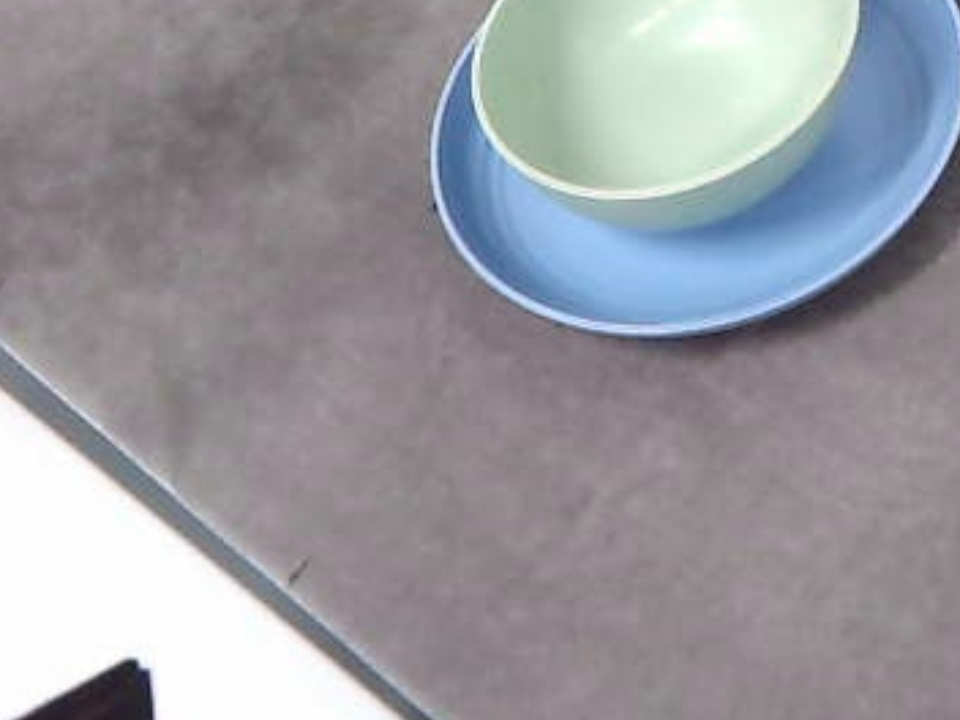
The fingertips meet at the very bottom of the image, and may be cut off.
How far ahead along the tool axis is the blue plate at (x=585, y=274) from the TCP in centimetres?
Around 33.2 centimeters.
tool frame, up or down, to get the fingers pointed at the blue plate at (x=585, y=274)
Down.
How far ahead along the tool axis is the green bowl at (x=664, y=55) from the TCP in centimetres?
Around 38.7 centimeters.
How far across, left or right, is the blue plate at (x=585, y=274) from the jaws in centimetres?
Right 0.4 centimeters.
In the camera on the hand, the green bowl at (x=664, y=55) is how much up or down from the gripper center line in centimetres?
Up 2.4 centimeters.
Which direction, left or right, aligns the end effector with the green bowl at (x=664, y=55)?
Right.
